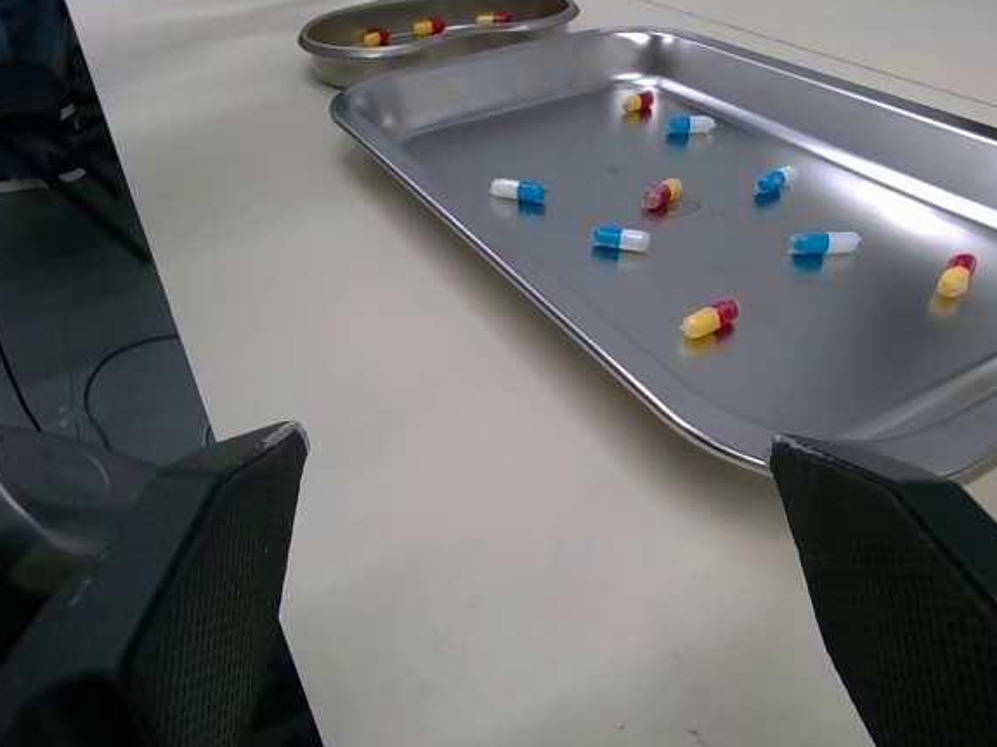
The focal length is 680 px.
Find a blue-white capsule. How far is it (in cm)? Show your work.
Position in the image: (807, 243)
Endpoints: (791, 243), (859, 243)
Span in the image = 859 - 791 = 68 px
Real span ≈ 2.5 cm
Depth = focal length × real span / span in the image = 680 × 2.5 / 68 = 25.0 cm
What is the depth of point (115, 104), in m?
0.408
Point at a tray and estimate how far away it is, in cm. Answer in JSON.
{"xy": [340, 61], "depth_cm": 39.1}
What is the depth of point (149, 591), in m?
0.059
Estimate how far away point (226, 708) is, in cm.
7.0
